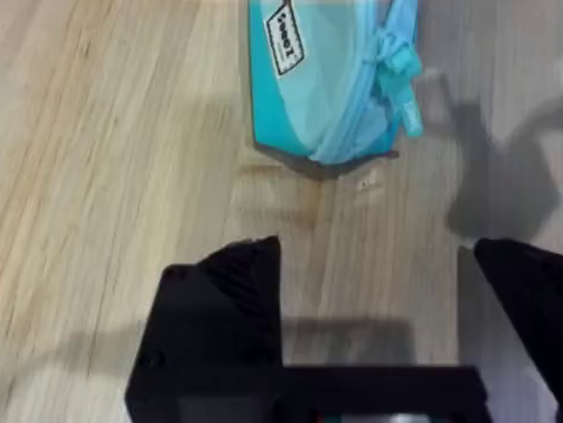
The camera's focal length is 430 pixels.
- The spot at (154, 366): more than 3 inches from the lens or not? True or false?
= True
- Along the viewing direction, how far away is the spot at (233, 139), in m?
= 0.235
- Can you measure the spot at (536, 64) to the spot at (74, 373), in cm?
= 30.7
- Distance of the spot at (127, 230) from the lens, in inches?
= 8.5
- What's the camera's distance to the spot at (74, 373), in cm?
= 19.5
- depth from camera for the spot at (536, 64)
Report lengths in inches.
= 10.3
